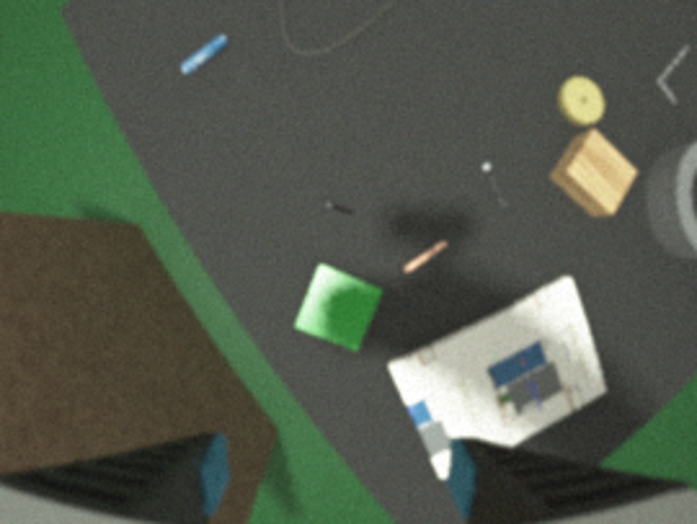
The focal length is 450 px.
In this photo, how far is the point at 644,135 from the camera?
1.188 feet

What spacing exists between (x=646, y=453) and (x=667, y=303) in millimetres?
1359

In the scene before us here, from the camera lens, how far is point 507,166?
1.186ft

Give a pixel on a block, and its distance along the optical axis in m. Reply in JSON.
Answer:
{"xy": [595, 174], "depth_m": 0.329}

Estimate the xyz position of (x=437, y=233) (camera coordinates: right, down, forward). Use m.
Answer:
(0.073, -0.023, 0.363)

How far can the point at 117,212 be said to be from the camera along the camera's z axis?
1214mm

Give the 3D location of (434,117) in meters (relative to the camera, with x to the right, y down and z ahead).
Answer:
(0.073, -0.122, 0.359)

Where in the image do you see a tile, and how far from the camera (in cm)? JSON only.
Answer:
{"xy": [339, 308], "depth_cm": 35.5}

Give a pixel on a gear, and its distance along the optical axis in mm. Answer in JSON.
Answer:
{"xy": [582, 101], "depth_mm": 358}

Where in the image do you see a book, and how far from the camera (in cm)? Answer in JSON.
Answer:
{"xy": [502, 372], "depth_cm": 35.8}

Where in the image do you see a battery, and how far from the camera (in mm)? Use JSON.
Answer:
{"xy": [205, 55], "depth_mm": 344}

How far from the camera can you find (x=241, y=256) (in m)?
0.361

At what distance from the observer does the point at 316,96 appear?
357 mm

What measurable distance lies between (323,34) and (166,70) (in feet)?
0.475

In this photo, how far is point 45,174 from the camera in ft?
3.950

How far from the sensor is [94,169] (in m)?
1.207

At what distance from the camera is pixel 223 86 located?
1.164 feet
